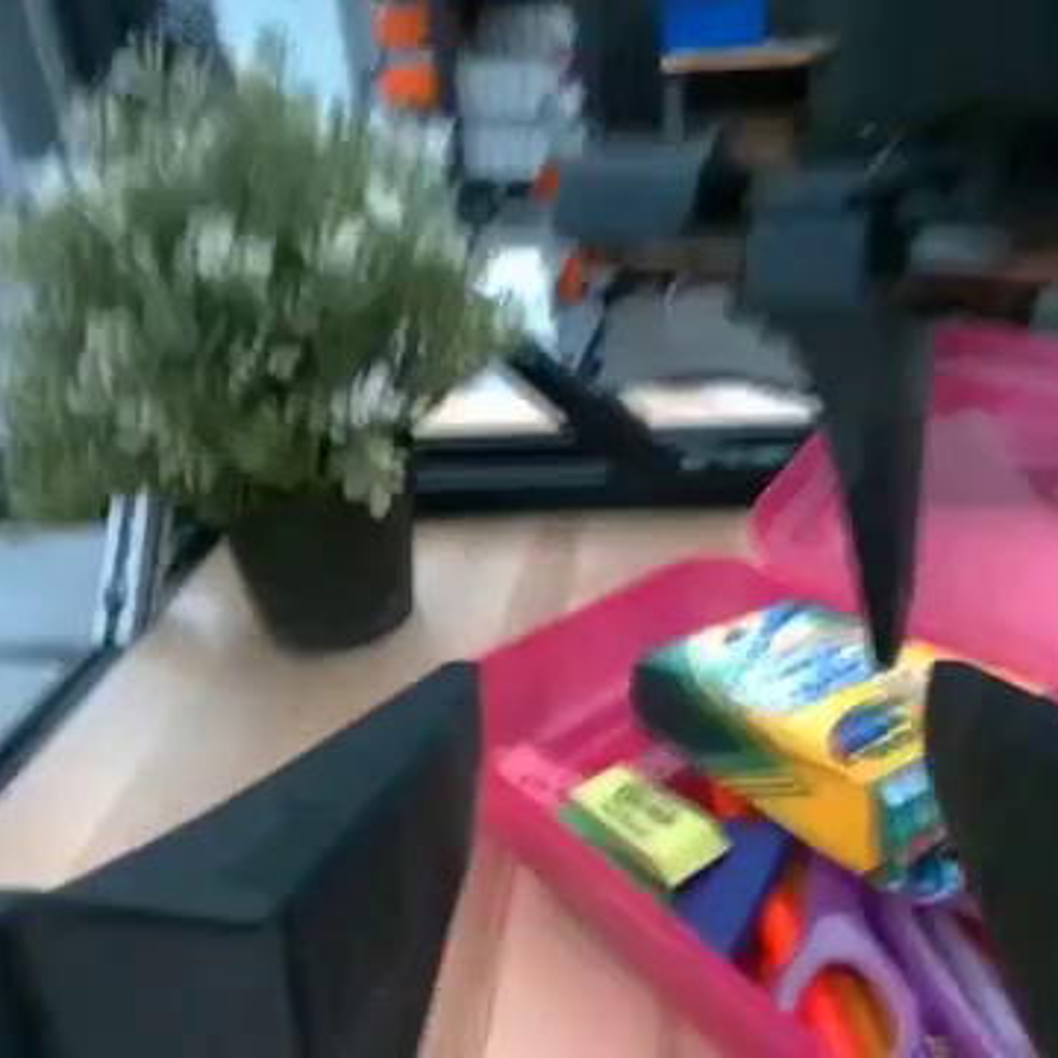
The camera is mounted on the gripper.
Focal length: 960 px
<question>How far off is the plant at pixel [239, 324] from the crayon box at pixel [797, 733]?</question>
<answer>20.1 centimetres</answer>
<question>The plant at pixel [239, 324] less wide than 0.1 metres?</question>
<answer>no</answer>
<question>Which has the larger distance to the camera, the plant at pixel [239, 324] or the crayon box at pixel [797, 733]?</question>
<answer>the plant</answer>
